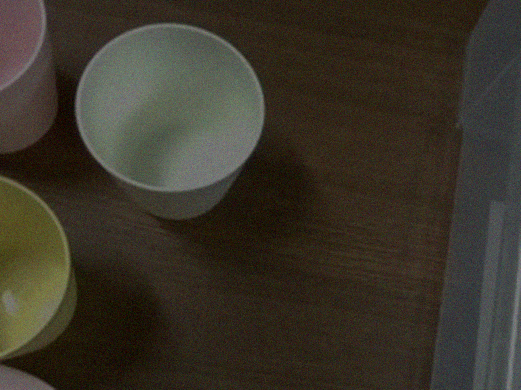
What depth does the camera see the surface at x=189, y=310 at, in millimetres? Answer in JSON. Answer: {"value_mm": 351}
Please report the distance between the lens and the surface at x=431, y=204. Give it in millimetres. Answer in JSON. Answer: {"value_mm": 380}
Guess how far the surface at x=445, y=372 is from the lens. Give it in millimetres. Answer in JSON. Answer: {"value_mm": 318}
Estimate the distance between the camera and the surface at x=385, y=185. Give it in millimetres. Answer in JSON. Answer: {"value_mm": 381}
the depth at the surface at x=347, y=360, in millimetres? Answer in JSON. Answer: {"value_mm": 350}
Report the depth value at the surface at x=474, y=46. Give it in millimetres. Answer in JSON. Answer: {"value_mm": 392}
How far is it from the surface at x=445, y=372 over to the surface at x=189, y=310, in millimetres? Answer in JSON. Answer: {"value_mm": 134}
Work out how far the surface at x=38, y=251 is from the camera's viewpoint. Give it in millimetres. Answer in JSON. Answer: {"value_mm": 345}
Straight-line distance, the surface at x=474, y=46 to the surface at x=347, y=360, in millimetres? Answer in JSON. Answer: {"value_mm": 196}
